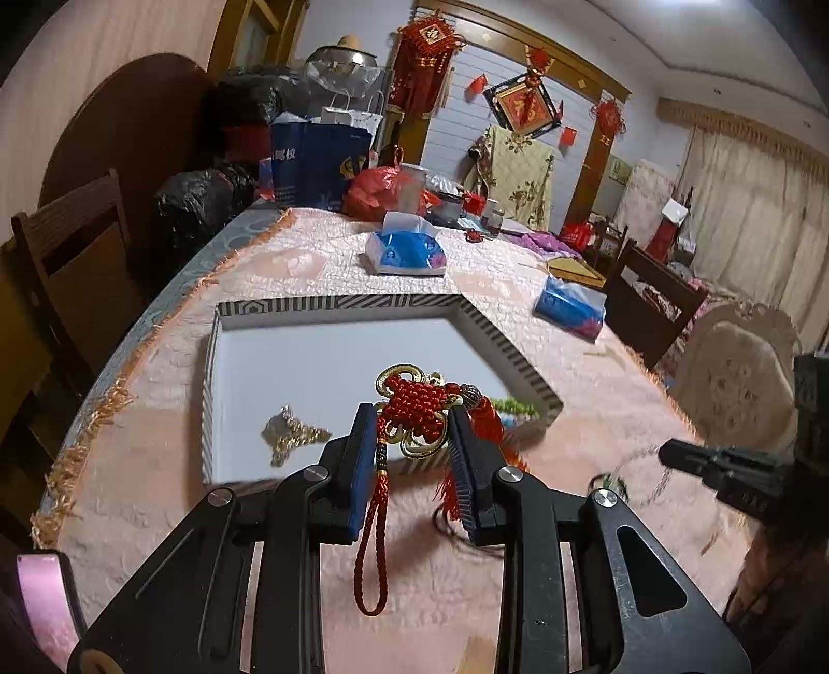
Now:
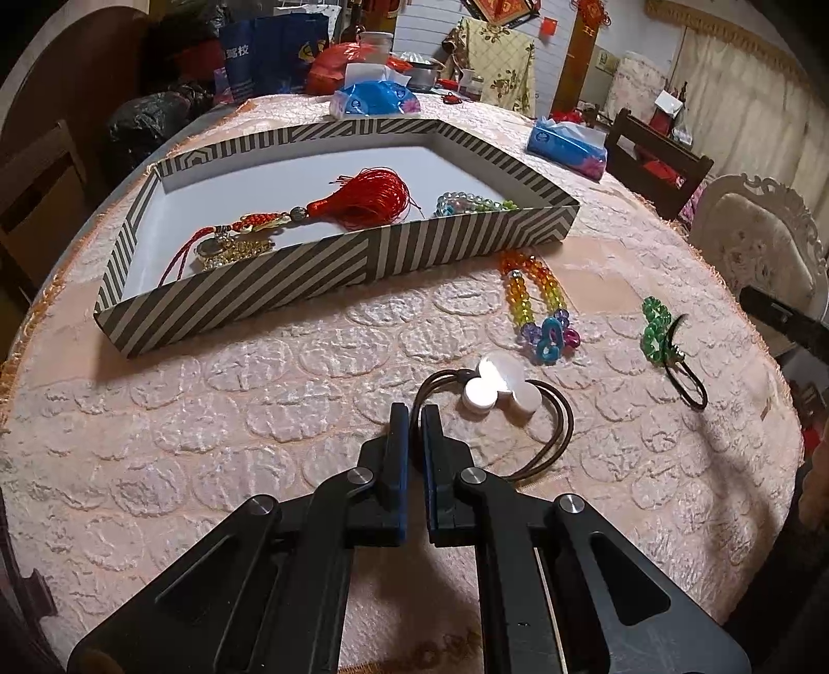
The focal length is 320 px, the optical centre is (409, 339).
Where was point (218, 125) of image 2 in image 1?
[263, 241]
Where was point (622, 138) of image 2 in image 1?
[626, 268]
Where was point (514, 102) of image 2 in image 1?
[530, 214]
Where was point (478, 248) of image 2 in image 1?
hidden
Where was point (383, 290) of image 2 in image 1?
[410, 484]
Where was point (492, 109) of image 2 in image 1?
[509, 247]
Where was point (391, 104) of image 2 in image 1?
[422, 258]
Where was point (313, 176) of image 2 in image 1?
[354, 352]
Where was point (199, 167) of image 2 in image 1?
[255, 315]
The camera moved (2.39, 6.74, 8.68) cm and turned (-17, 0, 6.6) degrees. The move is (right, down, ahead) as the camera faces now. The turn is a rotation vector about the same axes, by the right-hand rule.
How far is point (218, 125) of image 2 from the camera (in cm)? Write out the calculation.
Match in image 1: (263, 241)
Lens distortion: too large to triangulate
Estimated depth ≈ 39.9 cm
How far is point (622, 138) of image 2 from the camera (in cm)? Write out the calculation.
Match in image 1: (626, 268)
Lens distortion: too large to triangulate
Estimated depth ≈ 75.0 cm
